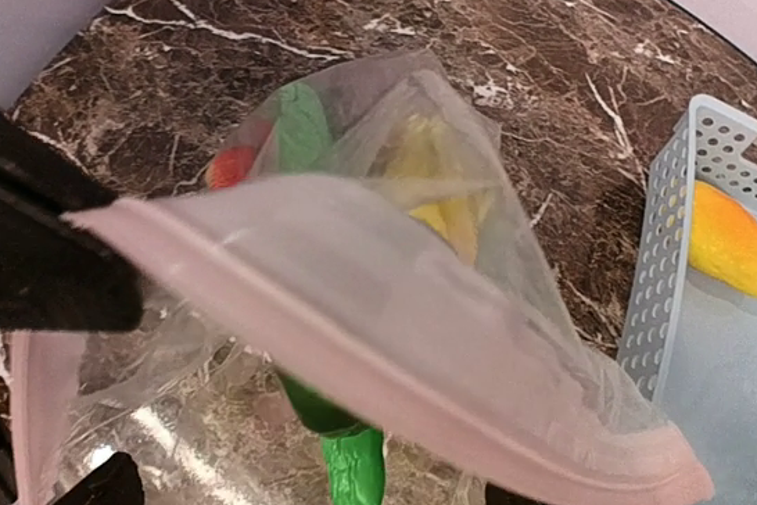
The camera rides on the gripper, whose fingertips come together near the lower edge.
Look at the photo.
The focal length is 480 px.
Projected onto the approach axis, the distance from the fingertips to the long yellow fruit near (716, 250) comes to 15 cm.
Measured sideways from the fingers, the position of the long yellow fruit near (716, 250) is 27 cm right.
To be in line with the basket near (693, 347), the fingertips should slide 27 cm right.
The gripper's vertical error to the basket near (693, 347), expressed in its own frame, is 9 cm down.
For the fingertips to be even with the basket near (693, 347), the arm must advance 14 cm.
